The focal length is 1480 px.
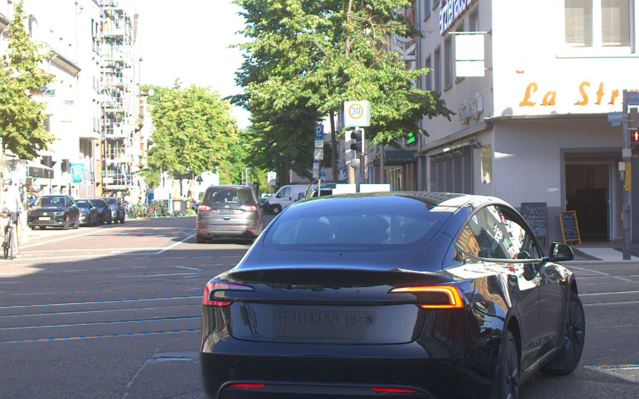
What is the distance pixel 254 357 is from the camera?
7932mm

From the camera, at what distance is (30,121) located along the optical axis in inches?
2202

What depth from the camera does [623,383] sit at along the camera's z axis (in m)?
11.1

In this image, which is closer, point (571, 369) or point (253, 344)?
point (253, 344)

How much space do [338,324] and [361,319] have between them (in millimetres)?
132

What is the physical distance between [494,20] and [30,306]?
2277 centimetres

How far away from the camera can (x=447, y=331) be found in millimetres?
7780

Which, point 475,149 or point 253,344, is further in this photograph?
point 475,149

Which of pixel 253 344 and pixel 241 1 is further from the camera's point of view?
pixel 241 1

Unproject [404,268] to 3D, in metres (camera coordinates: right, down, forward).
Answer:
(0.45, 0.37, 7.93)

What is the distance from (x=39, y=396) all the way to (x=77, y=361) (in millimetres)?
1953

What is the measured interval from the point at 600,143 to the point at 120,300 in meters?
20.2

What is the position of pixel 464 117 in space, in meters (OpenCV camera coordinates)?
(4.57, -2.58, 46.67)

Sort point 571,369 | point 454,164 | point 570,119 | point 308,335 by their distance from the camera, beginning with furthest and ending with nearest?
point 454,164 > point 570,119 > point 571,369 > point 308,335

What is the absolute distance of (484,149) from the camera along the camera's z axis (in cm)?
4280

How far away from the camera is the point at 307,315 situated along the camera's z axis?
7915mm

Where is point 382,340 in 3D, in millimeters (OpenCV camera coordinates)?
(330, 743, 7825)

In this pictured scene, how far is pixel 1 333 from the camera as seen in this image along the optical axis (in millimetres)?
14878

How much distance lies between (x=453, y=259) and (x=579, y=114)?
2739cm

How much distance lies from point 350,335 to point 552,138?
29593mm

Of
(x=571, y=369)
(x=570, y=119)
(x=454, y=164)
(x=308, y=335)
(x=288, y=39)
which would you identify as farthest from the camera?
(x=454, y=164)

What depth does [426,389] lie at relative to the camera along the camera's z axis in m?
7.73

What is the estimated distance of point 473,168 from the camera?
149 feet
